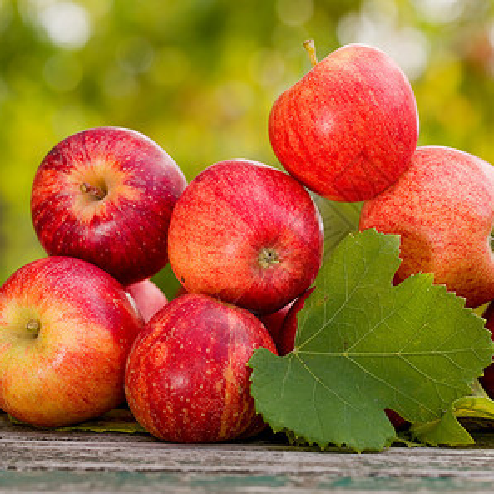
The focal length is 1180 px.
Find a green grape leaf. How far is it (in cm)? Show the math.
Position in the image: (370, 351)
Edge pixels: (265, 418), (461, 298)
Size in pixels = √((461 − 265)² + (418 − 298)²) = 230 px
True size ≈ 9.8 cm
Distance from the camera = focal length × true size / size in pixels = 1180 × 9.8 / 230 = 50.3 cm
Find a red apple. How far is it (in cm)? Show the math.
Position in the image: (57, 343)
Edge pixels: (24, 421), (88, 263)
Size in pixels = √((88 − 24)² + (421 − 263)²) = 170 px
True size ≈ 7.6 cm
Distance from the camera = focal length × true size / size in pixels = 1180 × 7.6 / 170 = 52.8 cm
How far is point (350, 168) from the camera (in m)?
0.531
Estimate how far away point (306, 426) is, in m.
0.478
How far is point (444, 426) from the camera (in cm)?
49.7
